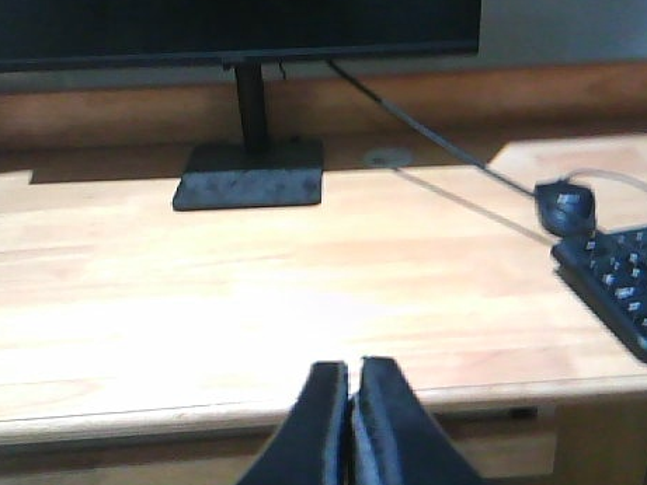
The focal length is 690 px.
[request] am i right that the mouse is further from camera than the surface at <374, 424>
Format: JSON
[reply] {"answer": true}
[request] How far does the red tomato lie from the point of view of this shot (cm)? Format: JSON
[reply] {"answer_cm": null}
[request] Not the pixel distance, the real one: how far is the surface at <124, 363> from the surface at <632, 241> (cm)? Format: JSON
[reply] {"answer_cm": 45.9}
